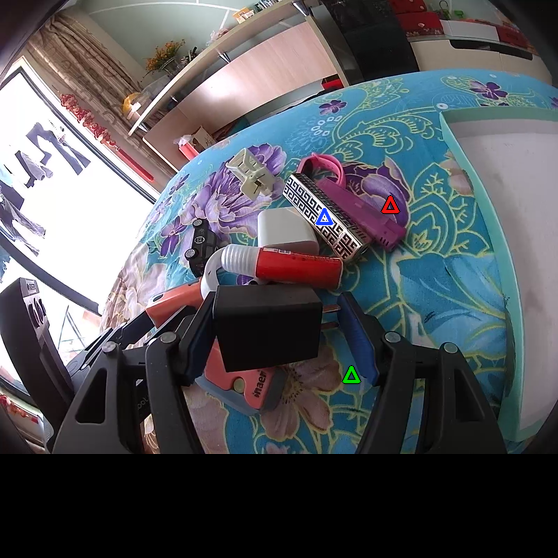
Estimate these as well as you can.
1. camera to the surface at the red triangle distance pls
14.3 centimetres.
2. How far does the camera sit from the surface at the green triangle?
About 9.5 centimetres.
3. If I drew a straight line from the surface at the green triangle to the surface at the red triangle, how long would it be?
I get 11.9 centimetres.
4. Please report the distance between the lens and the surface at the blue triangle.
It's roughly 14.0 centimetres from the lens.
